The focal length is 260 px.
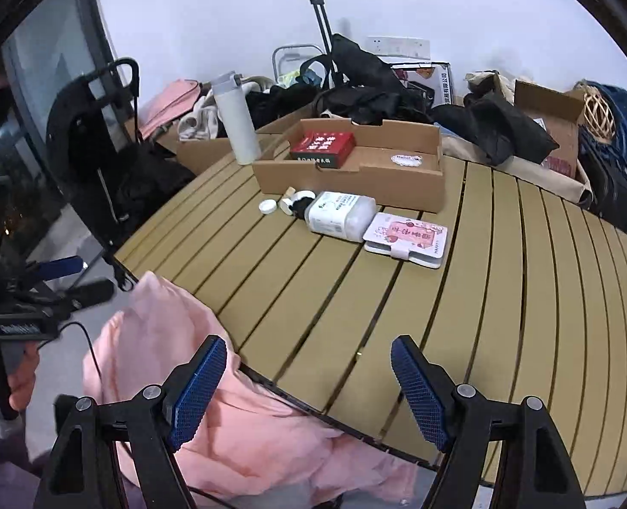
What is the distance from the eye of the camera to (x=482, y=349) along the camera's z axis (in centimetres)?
22.2

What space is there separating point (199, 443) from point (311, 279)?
0.224 m

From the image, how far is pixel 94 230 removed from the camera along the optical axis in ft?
2.496

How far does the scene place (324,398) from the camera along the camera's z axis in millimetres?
224

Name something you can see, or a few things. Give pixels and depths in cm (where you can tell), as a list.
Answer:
- pink packet (408, 239): 31.4 cm
- white bottle (341, 212): 33.2 cm
- slatted table (399, 312): 27.3 cm
- black cart (95, 140)
- red box (323, 144): 50.5 cm
- white cap (267, 207): 42.8 cm

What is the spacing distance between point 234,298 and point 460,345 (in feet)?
0.893

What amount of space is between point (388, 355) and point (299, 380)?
0.304 ft

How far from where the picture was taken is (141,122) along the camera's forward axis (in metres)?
1.170

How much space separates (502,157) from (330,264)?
1.433 feet

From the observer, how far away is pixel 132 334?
8.83 inches

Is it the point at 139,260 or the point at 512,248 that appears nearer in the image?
the point at 512,248

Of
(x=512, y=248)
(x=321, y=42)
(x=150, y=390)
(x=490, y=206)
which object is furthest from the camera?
(x=321, y=42)

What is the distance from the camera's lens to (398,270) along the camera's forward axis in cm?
31.5

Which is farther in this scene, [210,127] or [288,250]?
[210,127]

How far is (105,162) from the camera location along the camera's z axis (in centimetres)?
73.3

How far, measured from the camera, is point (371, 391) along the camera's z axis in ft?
0.725

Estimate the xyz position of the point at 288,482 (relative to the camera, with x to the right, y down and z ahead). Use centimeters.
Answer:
(-2.1, 19.4, 16.2)

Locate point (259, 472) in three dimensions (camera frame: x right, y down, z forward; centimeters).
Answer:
(-4.5, 18.1, 16.1)
